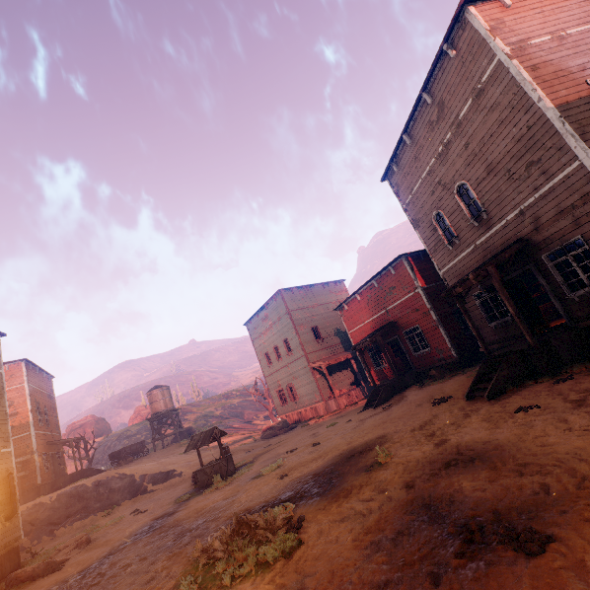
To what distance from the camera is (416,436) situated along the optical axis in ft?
29.2

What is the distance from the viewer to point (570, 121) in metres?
8.55

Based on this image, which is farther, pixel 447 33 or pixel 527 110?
pixel 447 33

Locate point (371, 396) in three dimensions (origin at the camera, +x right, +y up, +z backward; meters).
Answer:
(4.53, -6.01, -18.70)

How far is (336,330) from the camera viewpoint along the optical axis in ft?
96.6

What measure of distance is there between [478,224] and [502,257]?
8.24 ft

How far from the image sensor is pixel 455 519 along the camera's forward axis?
4.37 meters

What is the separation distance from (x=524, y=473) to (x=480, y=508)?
3.49 feet

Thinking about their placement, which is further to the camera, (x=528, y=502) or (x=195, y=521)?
(x=195, y=521)

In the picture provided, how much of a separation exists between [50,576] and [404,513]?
39.7 feet

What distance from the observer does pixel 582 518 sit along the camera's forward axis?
11.4 ft

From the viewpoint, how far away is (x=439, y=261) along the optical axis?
15.6 metres

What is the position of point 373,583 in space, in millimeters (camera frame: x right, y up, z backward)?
(938, -3453, -3754)

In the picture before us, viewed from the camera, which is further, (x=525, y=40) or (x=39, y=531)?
(x=39, y=531)

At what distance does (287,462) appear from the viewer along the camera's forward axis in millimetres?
12295

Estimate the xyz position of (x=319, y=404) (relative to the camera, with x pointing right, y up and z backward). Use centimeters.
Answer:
(197, -892, -2570)

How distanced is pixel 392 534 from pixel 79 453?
35114 mm

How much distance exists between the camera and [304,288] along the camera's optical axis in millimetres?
29745

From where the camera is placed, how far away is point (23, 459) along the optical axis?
2304cm

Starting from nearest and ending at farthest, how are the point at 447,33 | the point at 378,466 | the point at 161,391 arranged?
the point at 378,466
the point at 447,33
the point at 161,391

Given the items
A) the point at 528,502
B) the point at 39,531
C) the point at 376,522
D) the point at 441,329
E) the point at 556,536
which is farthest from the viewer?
the point at 39,531

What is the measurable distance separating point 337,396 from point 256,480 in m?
14.9

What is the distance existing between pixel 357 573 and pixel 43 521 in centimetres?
2397
